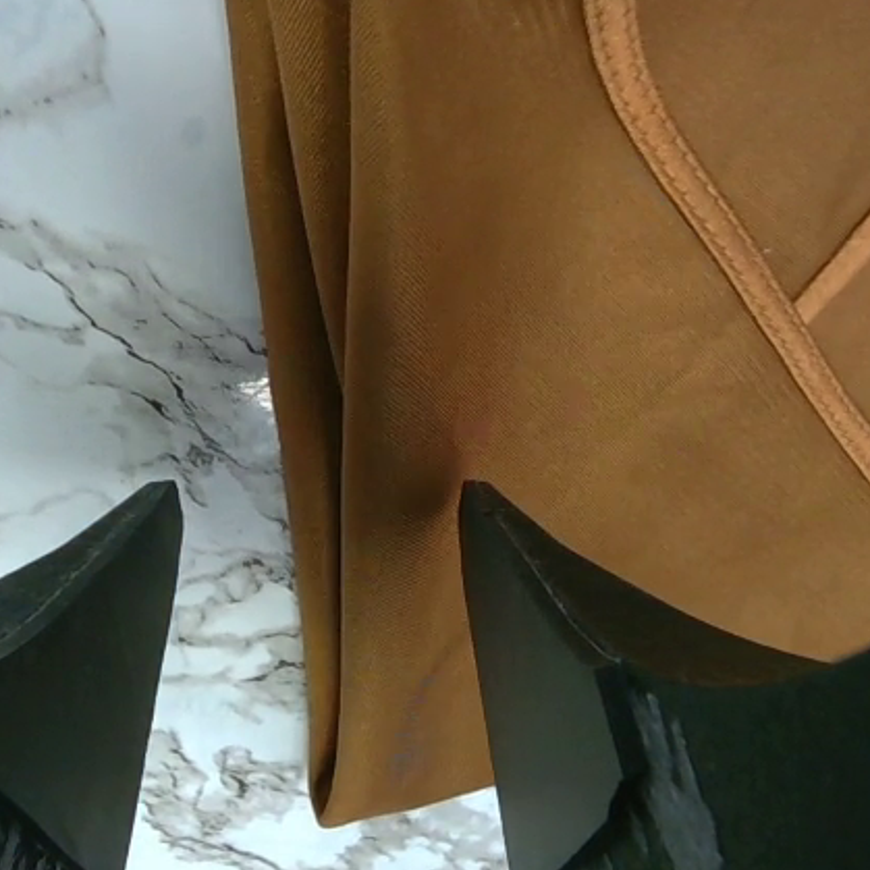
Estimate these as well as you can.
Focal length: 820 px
How far must you still advance to be level with the cloth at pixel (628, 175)?
Approximately 40 millimeters.

Where is the cloth left-right relative to the gripper fingers, and how far?
55 millimeters to the right.

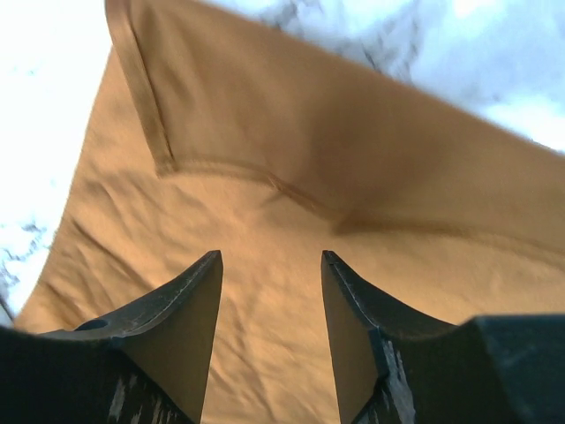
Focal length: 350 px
How far must you still advance to be level with the cloth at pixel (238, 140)?
Approximately 44 millimeters.

Where is the cloth left-right relative to the gripper fingers, and how far?
14 millimeters to the left.

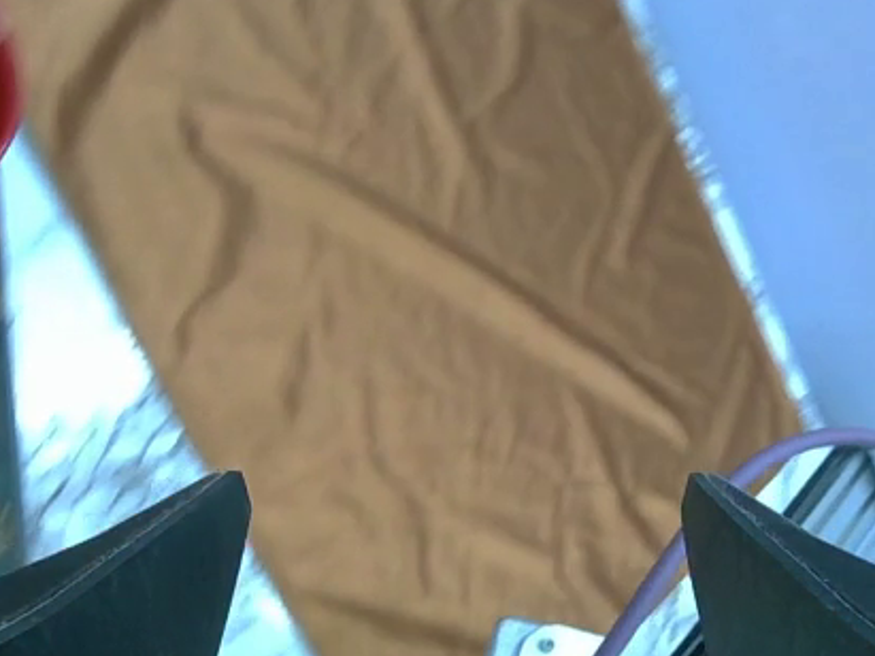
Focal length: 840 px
How far must you still advance to be level with the cloth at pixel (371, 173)?
Approximately 328 millimeters.

Where is the cloth left-right relative to the gripper fingers, and how far?
67 millimeters to the left.

